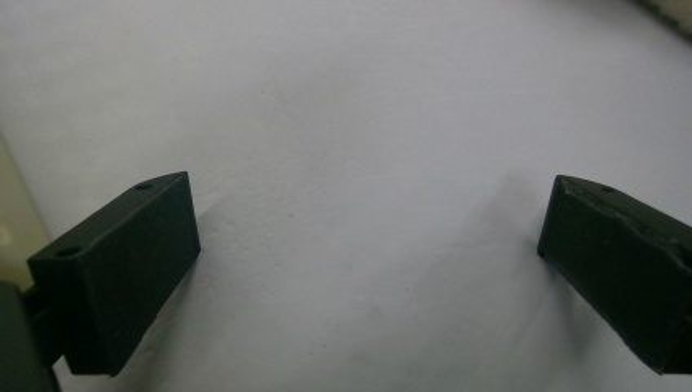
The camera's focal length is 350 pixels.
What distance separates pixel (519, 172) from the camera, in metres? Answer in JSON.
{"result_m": 0.109}
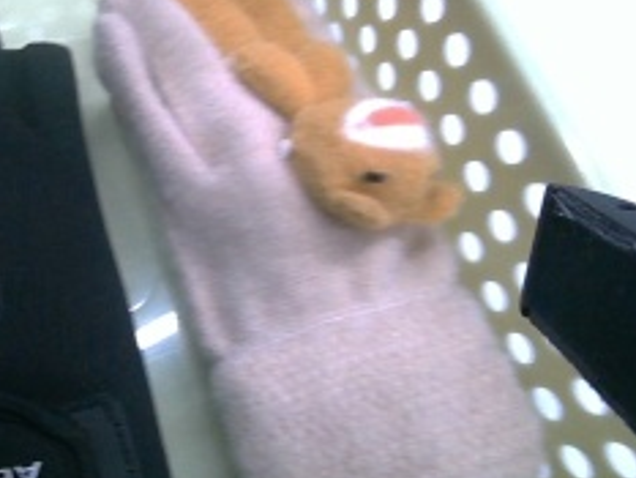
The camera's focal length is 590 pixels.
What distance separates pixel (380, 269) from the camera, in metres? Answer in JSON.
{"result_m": 0.165}
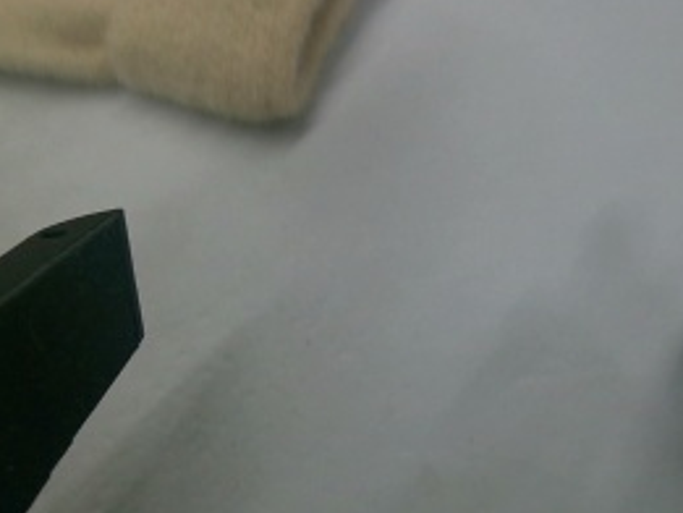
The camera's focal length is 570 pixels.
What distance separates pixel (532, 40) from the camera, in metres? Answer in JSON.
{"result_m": 0.145}
